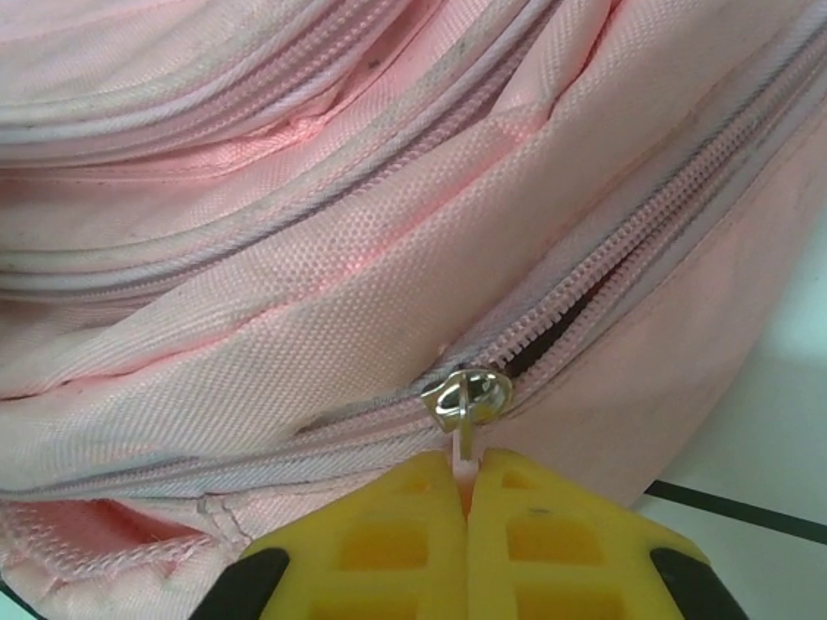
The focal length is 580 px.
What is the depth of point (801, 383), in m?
0.139
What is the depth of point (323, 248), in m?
0.082
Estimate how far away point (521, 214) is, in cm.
8.7
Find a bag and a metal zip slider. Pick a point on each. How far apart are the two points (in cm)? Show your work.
Bag: at (566, 128), depth ≈ 8.4 cm
Metal zip slider: at (472, 396), depth ≈ 9.1 cm
Gap in the image plane ≈ 4.2 cm
Depth gap = 9.1 - 8.4 = 0.7 cm
Straight-line distance = √(gap in the image plane² + depth gap²) = √(4.2² + 0.7²) = 4.3 cm
